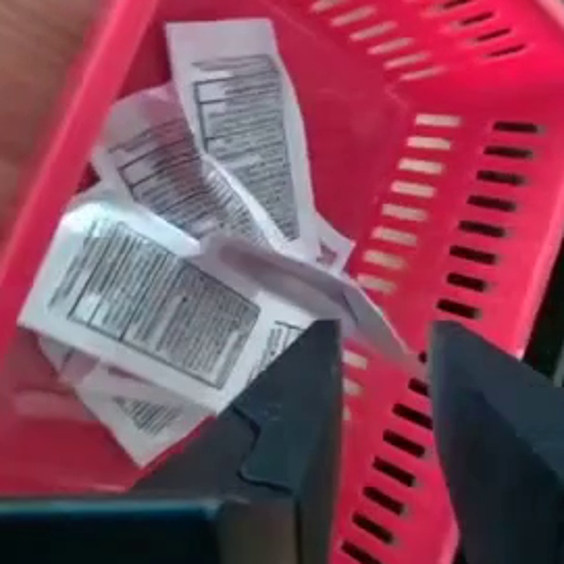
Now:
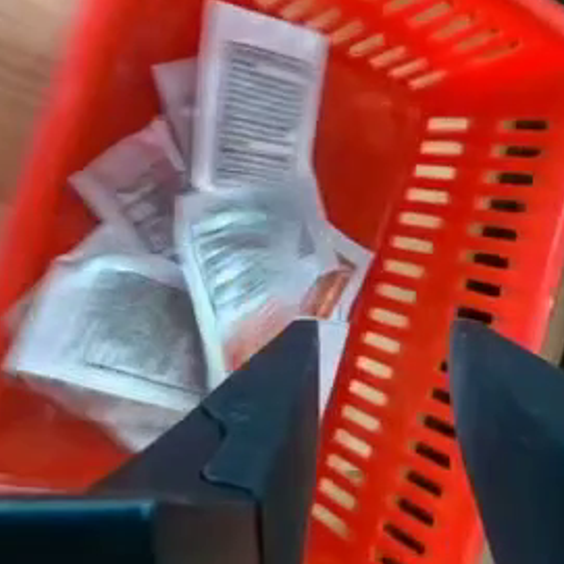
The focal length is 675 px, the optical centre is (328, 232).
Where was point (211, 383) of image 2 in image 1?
[190, 361]
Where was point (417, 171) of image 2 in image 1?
[402, 164]
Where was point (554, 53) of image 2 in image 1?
[558, 59]
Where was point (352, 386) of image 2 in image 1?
hidden
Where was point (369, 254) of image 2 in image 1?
[350, 243]
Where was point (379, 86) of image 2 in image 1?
[372, 76]
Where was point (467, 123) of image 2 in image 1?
[457, 121]
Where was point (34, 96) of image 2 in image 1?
[32, 37]
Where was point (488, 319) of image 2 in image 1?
[470, 313]
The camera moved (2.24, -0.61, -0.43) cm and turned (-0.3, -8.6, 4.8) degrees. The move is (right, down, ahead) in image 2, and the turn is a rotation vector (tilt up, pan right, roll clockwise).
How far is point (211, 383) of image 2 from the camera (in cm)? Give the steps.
In image 1: (190, 361)
Lens distortion: small
Without the rotation = (190, 361) rotated by (0.3, 8.6, -4.8) degrees = (304, 362)
Shift in x = 304 - 211 = 93 px
Pixels from centre = 304 - 328 = -24 px
Depth = (focal length * move right - pixels from centre * move ahead) / shift = (675 * 2.24 - (-24) * (-0.43)) / 93 = (1512 - 10.32) / 93 = 1501.68 / 93 = 16.1 cm
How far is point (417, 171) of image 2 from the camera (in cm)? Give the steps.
In image 1: (402, 164)
Lens distortion: small
Without the rotation = (402, 164) rotated by (0.3, 8.6, -4.8) degrees = (501, 148)
Shift in x = 501 - 417 = 84 px
Pixels from centre = 501 - 328 = 173 px
Depth = (focal length * move right - pixels from centre * move ahead) / shift = (675 * 2.24 - 173 * (-0.43)) / 84 = (1512 - (-74.39)) / 84 = 1586.39 / 84 = 18.9 cm
